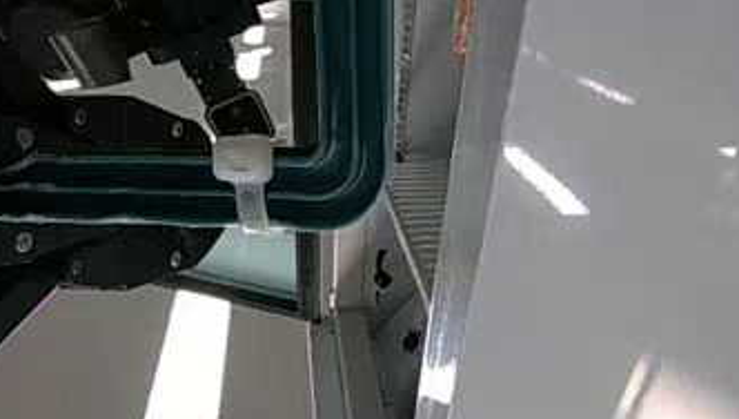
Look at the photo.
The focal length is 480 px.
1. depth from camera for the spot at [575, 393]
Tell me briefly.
The distance between the lens and the spot at [575, 393] is 0.240 metres.
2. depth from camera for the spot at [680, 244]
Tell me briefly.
The distance between the lens and the spot at [680, 244] is 0.199 metres.
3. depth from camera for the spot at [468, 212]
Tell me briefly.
The distance between the lens and the spot at [468, 212] is 0.193 metres.
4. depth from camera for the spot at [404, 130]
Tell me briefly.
The distance between the lens and the spot at [404, 130] is 0.680 metres.
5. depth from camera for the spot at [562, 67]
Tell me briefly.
The distance between the lens and the spot at [562, 67] is 0.152 metres.
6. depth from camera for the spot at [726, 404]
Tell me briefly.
The distance between the lens and the spot at [726, 404] is 0.267 metres.
